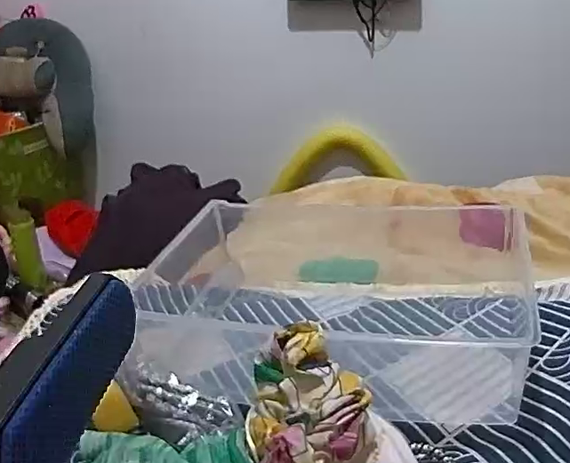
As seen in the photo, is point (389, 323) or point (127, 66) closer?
point (389, 323)

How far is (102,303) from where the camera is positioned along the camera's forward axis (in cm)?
11.1

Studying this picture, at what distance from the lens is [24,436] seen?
3.17 inches

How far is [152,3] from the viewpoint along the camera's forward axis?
5.636 feet

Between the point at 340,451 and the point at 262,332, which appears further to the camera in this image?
the point at 262,332

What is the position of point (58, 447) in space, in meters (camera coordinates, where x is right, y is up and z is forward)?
(-0.042, -0.041, 0.090)

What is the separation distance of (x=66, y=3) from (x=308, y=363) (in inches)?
76.65

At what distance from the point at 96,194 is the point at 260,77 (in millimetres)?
813

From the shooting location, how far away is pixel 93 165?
2.004 m

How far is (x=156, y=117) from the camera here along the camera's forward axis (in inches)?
73.72

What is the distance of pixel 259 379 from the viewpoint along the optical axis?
0.303 metres

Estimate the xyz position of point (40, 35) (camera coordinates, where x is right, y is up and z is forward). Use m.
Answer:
(-0.902, 0.658, 1.753)

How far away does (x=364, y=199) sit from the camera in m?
0.929

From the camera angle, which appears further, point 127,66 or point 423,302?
point 127,66

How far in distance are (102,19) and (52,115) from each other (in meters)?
0.384

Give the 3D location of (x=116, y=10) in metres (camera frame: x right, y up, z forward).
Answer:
(-0.611, 0.746, 1.760)

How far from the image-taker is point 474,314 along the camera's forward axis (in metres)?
0.397

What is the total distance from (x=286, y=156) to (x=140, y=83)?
58.3cm

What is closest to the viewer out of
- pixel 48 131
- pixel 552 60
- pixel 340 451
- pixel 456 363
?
pixel 340 451

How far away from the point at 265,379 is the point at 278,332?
0.029 m

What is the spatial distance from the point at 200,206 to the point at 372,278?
65.8 cm

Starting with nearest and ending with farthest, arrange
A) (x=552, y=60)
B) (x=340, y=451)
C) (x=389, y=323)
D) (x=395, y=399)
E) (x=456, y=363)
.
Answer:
(x=340, y=451) < (x=456, y=363) < (x=395, y=399) < (x=389, y=323) < (x=552, y=60)

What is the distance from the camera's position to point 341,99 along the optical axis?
1.685 meters
